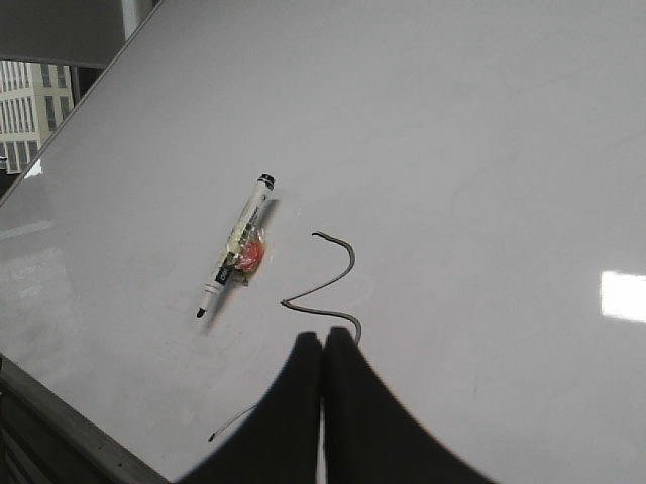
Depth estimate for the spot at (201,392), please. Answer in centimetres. 39.2 cm
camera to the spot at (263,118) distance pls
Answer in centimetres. 55.1 cm
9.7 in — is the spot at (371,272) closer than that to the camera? no
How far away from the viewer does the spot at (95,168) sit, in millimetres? 714 mm
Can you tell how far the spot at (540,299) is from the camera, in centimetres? 29.7 cm
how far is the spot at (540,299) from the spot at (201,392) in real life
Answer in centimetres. 26.0 cm
